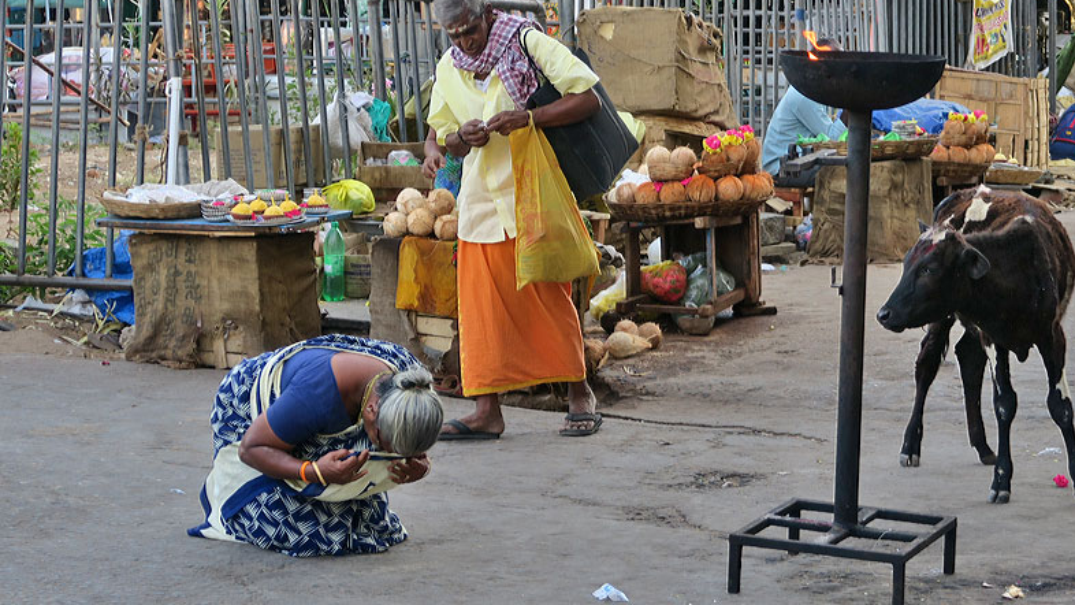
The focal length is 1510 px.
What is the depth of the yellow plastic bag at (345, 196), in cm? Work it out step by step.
Edge pixels: (322, 189), (375, 202)
Actual span ≈ 31.7 cm
Span in pixels = √((375 - 322)² + (202 - 189)²) = 55 px
Depth = focal length · actual span / span in pixels = 1510 · 31.7 / 55 = 870.3 cm
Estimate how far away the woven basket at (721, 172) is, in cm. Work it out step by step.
Edge pixels: (697, 169), (738, 176)
Actual span ≈ 24.0 cm
Span in pixels = √((738 - 697)² + (176 - 169)²) = 42 px
Depth = focal length · actual span / span in pixels = 1510 · 24.0 / 42 = 862.9 cm
